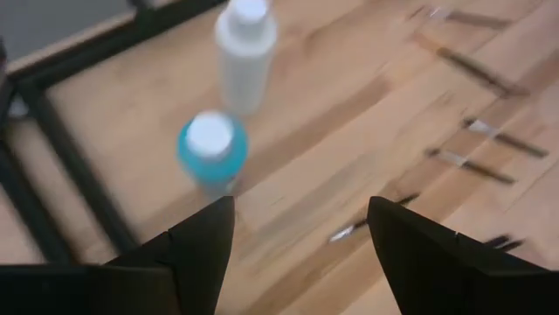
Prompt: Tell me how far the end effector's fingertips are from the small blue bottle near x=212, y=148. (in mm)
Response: About 84 millimeters

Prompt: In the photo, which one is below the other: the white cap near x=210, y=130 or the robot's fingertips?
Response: The robot's fingertips

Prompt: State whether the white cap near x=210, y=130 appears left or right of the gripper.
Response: Left

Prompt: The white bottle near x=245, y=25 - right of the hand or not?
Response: No

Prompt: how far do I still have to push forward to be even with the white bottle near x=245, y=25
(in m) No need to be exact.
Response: About 0.12 meters

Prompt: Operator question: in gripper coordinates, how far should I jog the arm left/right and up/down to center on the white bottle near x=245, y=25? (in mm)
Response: Left by 36 millimeters, up by 77 millimeters

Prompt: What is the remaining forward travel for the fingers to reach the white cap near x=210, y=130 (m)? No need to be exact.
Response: About 0.07 meters

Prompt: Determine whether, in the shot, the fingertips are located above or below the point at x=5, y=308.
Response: Above

